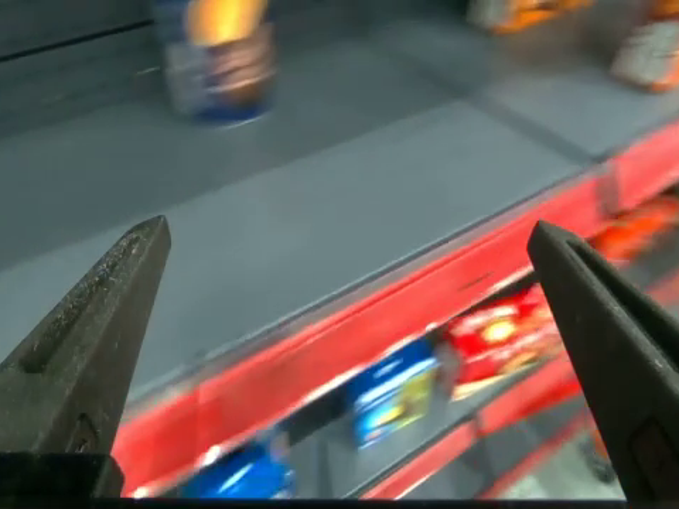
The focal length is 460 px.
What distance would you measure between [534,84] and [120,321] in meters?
0.375

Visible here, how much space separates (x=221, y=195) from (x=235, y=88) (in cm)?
8.9

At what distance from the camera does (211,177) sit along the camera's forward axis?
0.927 feet

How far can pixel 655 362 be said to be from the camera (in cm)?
8.4

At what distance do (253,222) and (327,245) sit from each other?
45 mm

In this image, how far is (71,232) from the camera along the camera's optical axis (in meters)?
0.246

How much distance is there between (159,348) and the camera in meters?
0.203

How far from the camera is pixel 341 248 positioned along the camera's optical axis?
0.248 metres

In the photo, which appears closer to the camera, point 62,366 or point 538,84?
point 62,366

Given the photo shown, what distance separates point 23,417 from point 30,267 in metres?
0.200

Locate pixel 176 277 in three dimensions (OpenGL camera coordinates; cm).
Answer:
(-8.3, -1.2, -23.0)

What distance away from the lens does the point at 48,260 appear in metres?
0.233

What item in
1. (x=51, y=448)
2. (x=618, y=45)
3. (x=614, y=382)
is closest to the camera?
(x=51, y=448)

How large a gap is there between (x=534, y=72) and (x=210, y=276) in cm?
31.6

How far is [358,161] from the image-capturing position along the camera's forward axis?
29.8cm

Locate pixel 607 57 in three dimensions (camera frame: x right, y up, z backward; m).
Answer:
(0.230, 0.170, -0.413)

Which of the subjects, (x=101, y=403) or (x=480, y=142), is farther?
(x=480, y=142)

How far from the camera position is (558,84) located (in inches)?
14.81

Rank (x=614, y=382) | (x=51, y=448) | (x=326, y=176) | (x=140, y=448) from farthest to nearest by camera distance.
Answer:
(x=326, y=176), (x=140, y=448), (x=614, y=382), (x=51, y=448)

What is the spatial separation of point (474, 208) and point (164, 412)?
196 mm

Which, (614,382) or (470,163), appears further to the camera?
(470,163)

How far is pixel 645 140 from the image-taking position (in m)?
0.330

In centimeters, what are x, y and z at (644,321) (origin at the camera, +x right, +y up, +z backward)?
(6.0, -1.3, -9.4)
